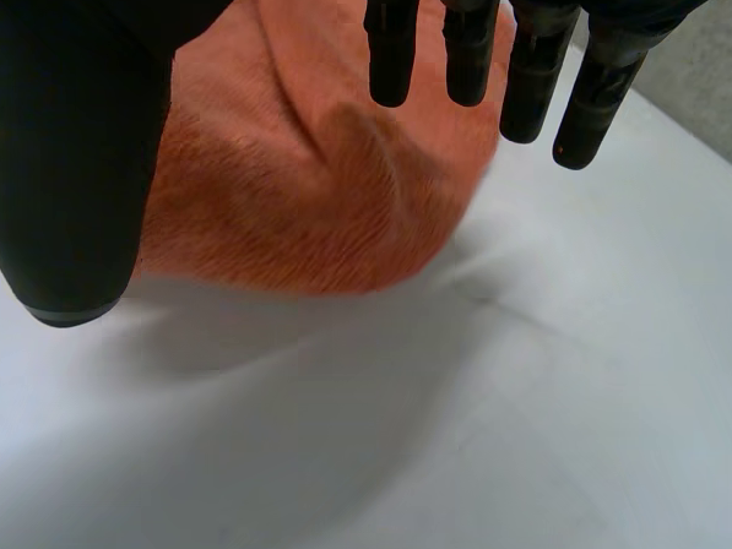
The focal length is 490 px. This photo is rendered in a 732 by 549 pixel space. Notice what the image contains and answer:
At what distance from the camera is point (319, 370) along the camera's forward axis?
15.5 cm

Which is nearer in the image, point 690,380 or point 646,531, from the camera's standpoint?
point 646,531

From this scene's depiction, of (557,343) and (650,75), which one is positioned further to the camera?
(650,75)

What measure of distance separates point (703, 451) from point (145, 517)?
0.207 metres

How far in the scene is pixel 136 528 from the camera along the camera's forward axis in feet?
0.383

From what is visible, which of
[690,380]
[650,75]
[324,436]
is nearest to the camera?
[324,436]

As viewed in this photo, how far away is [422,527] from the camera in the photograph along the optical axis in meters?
0.131

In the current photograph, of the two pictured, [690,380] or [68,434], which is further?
[690,380]

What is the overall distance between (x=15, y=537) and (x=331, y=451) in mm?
76

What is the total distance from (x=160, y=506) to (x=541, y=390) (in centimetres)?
13.4

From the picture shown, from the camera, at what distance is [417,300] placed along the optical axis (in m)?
0.189

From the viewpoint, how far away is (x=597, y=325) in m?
0.223

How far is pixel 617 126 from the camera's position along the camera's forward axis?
17.48 inches

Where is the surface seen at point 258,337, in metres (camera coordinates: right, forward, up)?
(-0.034, 0.154, -0.020)

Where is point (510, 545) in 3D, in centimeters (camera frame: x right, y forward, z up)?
(4.2, 13.7, -7.8)

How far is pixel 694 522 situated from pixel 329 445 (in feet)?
0.446

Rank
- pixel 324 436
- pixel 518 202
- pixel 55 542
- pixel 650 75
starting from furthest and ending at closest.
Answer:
pixel 650 75 → pixel 518 202 → pixel 324 436 → pixel 55 542

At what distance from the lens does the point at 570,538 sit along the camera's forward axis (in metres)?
0.146

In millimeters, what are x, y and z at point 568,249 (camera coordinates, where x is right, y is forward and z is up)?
(109, 257, 13)

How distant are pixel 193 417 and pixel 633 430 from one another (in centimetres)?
16.3

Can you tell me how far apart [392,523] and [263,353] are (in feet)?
0.205

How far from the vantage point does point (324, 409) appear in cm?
14.7

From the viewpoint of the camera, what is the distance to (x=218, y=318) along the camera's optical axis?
155 mm
